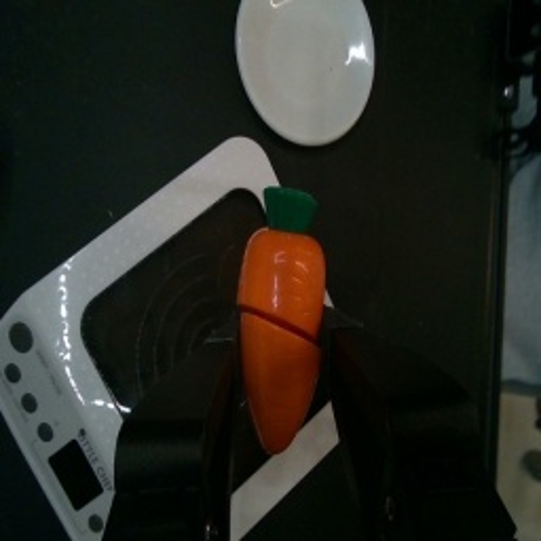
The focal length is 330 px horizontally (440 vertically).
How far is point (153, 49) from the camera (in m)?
0.22
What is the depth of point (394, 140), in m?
0.26
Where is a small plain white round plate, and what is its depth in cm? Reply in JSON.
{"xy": [307, 66], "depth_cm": 23.8}
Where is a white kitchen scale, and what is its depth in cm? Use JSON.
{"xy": [68, 381], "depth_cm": 19.4}
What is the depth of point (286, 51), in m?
0.23
